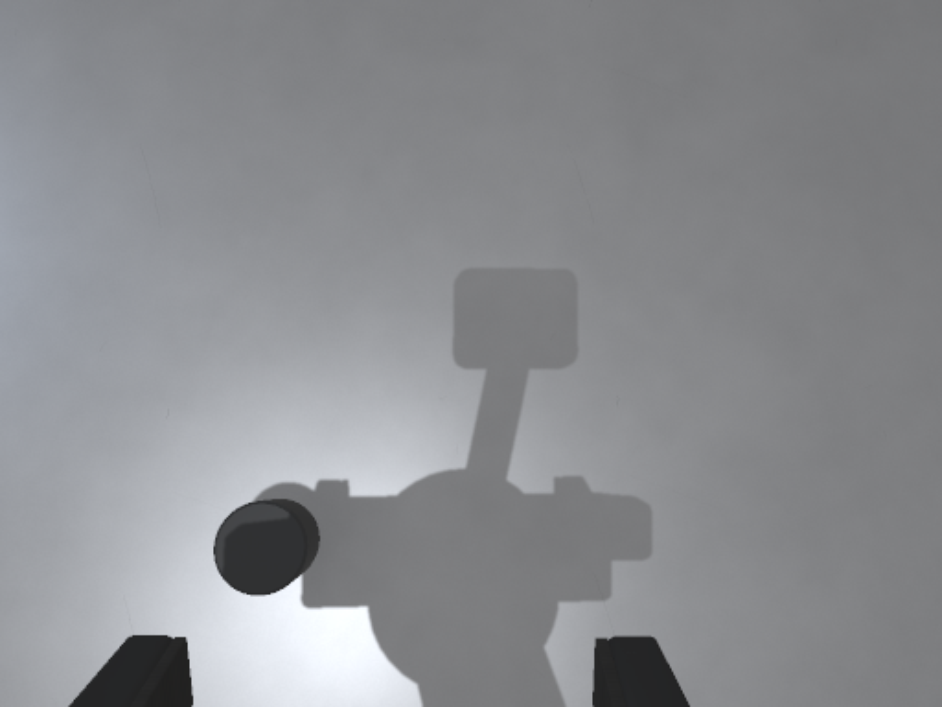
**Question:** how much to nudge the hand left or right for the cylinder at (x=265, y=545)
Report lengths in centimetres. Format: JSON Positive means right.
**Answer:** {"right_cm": -5.6}

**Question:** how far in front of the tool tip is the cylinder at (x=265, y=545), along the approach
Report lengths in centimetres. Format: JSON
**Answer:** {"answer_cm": 11.4}

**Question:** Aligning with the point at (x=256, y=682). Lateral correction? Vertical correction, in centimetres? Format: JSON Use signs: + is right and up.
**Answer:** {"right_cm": -6.6, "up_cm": -9.8}

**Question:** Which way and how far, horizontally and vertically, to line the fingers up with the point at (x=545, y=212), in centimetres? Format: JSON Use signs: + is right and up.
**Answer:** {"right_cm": 4.5, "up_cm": 6.9}

